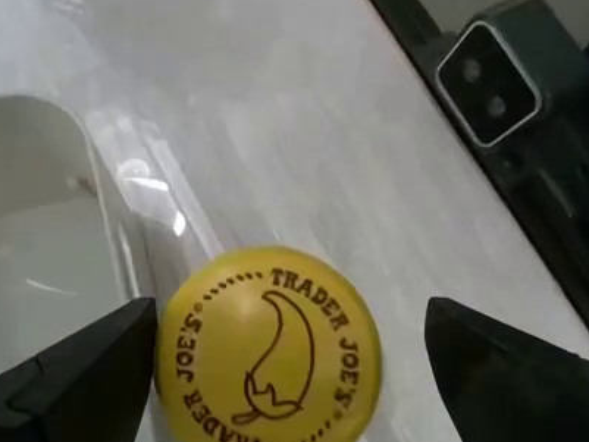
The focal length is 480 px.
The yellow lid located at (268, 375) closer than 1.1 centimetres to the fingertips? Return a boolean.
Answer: false
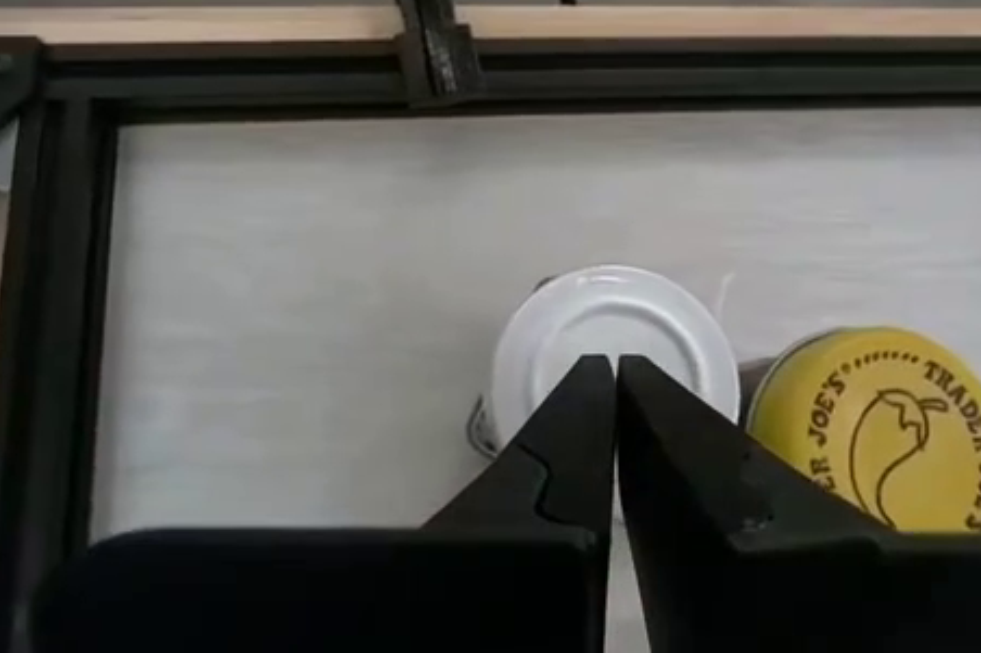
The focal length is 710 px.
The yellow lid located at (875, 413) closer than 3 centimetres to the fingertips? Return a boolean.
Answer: false
